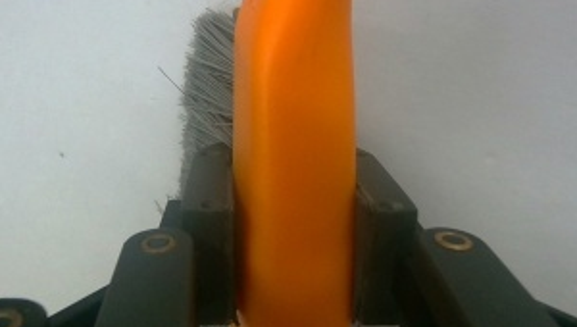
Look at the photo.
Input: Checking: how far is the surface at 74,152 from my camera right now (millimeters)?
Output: I'd estimate 154 mm.
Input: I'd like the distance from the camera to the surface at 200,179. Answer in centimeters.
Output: Somewhere near 8.7 cm.
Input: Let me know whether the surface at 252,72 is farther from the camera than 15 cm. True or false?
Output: False.
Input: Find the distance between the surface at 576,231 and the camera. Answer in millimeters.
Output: 107 mm, roughly.
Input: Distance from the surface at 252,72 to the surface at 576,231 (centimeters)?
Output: The distance is about 8.8 cm.
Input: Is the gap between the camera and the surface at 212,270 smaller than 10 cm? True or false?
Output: True.
